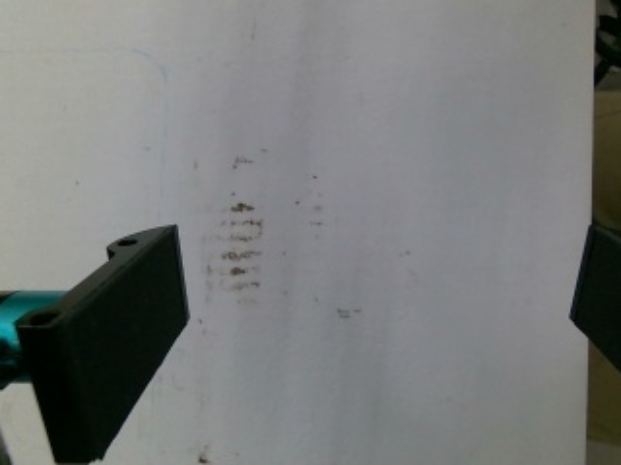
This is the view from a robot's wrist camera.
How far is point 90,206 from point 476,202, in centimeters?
28.1

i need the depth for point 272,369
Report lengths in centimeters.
29.8

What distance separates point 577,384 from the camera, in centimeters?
26.4

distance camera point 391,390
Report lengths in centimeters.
28.4

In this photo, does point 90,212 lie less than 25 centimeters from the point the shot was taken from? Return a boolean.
false

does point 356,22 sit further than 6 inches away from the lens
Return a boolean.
true

